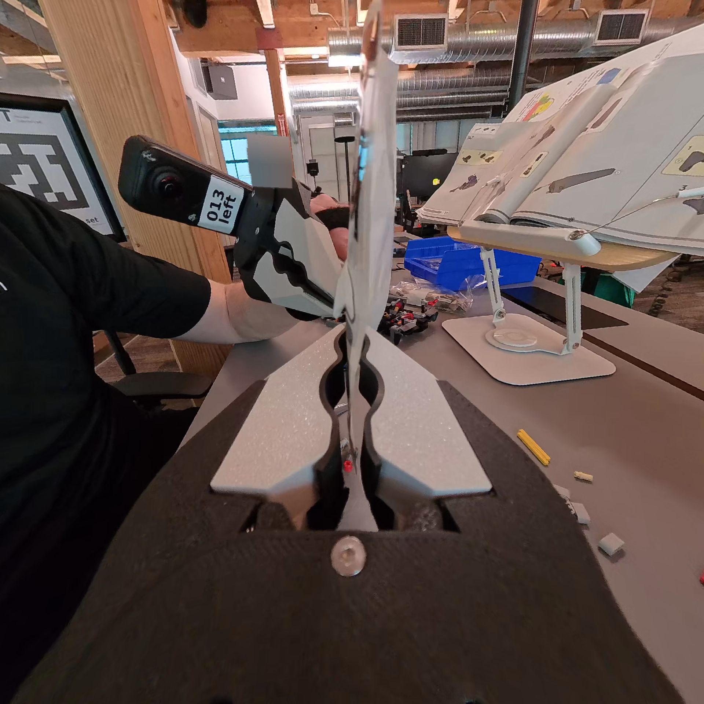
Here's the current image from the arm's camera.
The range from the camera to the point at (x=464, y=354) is 45.8 centimeters.
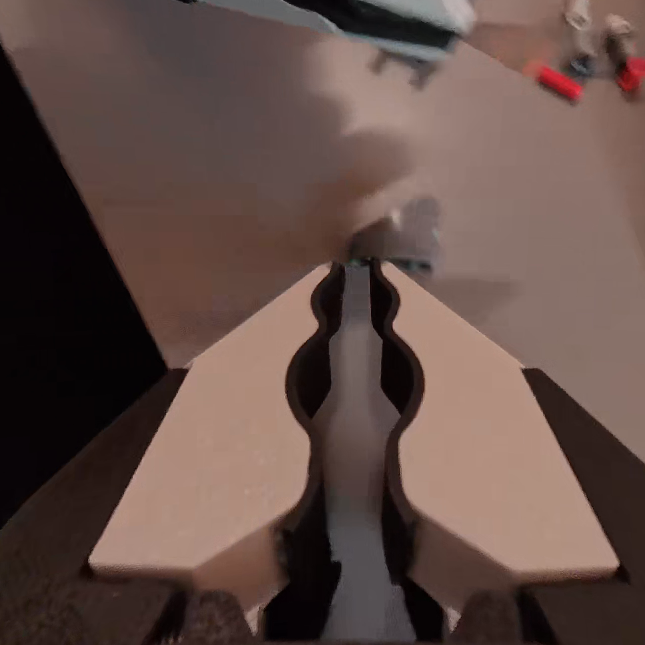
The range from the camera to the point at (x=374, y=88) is 17.8 centimeters.
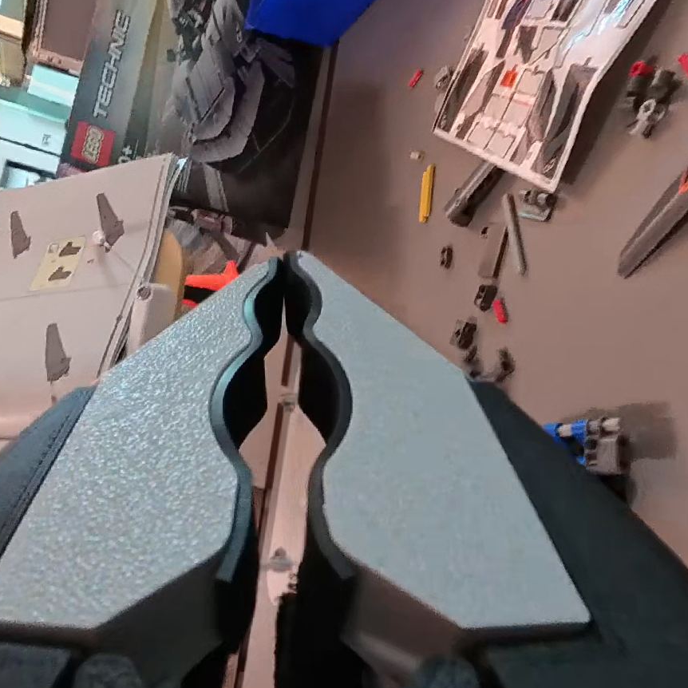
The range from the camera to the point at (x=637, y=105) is 31.7 centimeters.
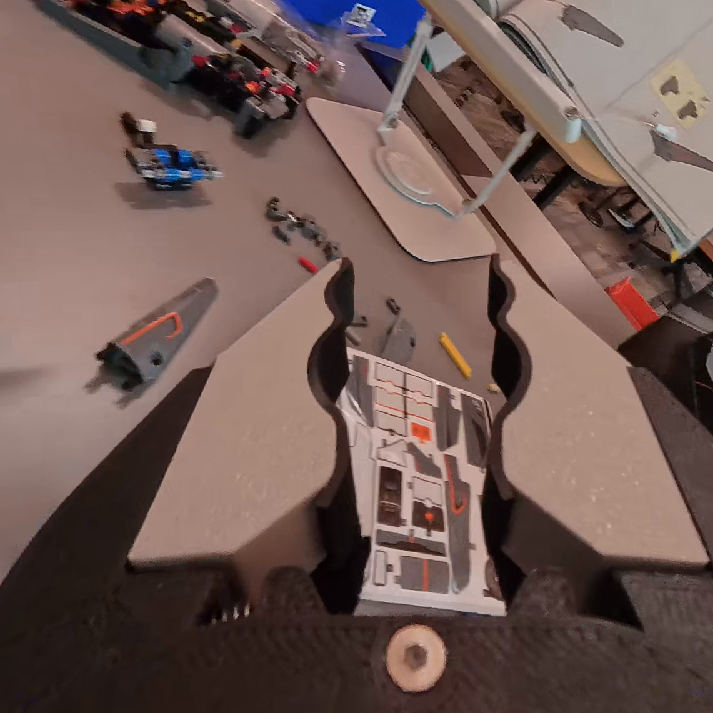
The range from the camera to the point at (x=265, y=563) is 6.9 centimeters.
